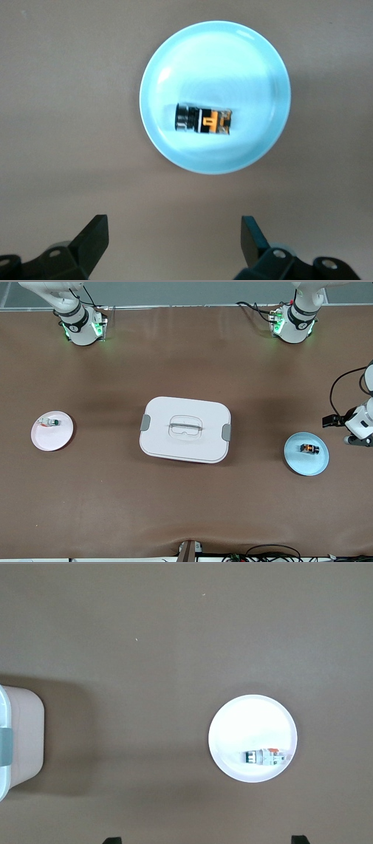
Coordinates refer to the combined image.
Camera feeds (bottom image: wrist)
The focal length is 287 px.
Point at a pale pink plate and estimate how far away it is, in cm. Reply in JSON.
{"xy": [244, 725], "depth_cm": 60.6}
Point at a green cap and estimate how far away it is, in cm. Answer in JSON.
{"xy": [266, 756], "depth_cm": 58.3}
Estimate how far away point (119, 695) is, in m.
0.612
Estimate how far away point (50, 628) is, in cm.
60.0
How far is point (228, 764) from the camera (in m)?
0.614
